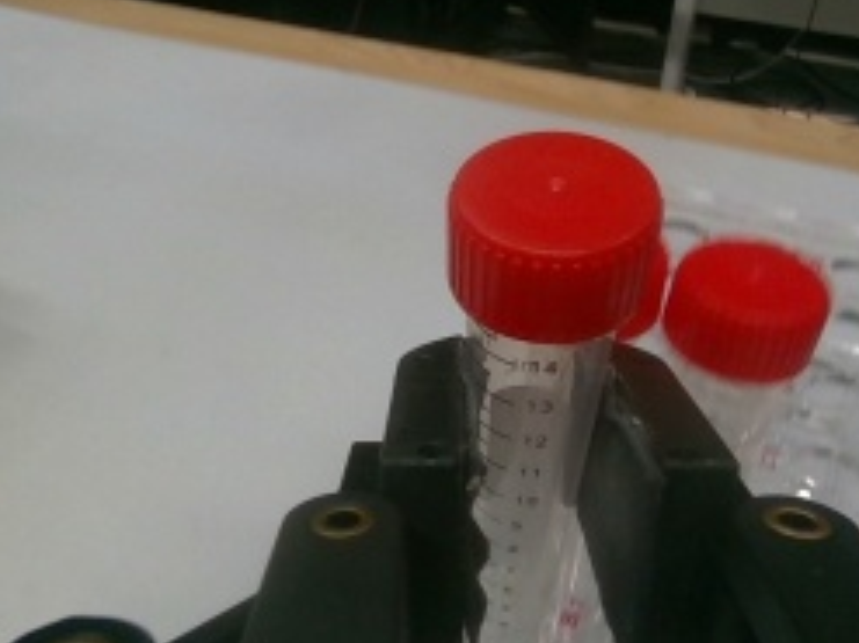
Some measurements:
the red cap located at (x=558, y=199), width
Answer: Best guess: 1.6 centimeters.
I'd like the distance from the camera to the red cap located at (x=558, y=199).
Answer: Somewhere near 6.0 centimeters.
